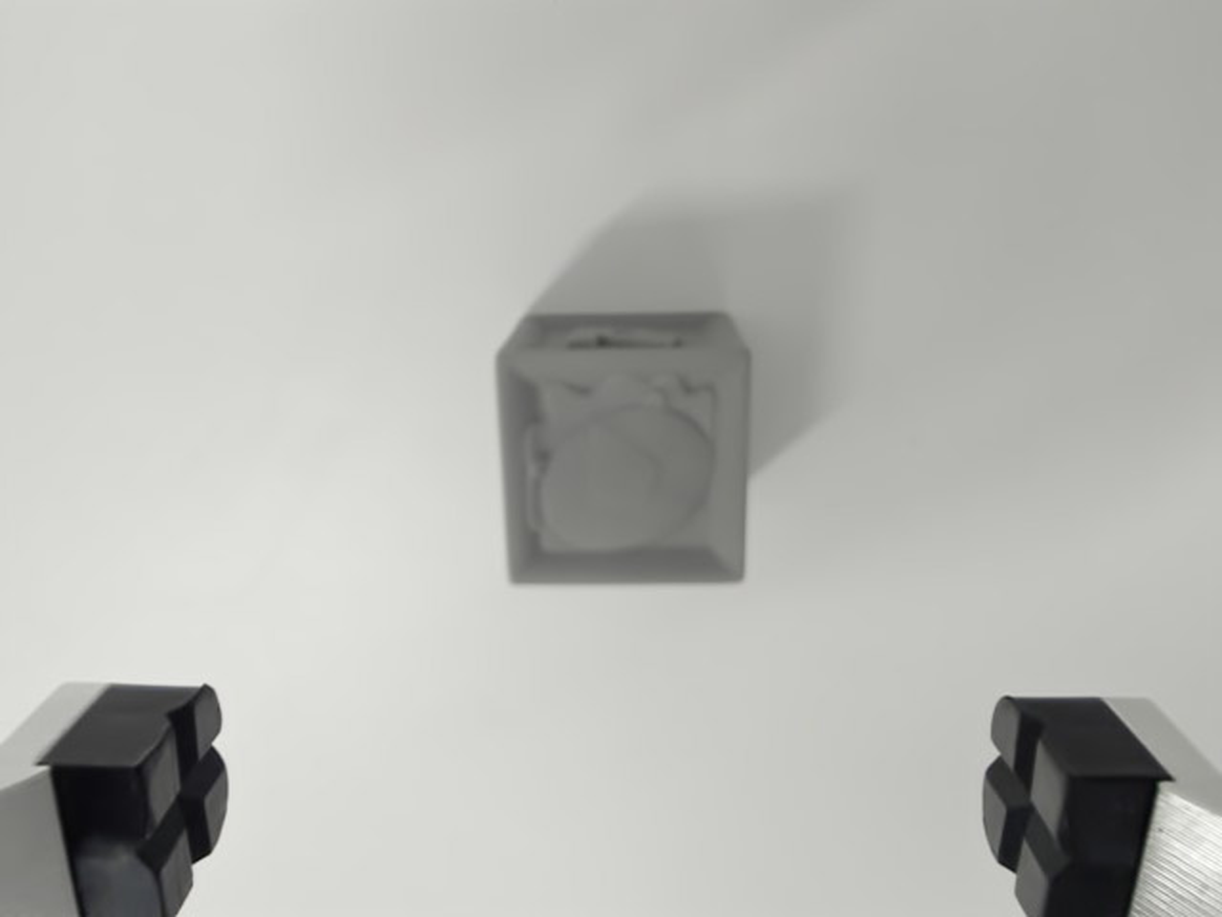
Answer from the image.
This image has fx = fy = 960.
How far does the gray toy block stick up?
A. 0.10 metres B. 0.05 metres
B. 0.05 metres

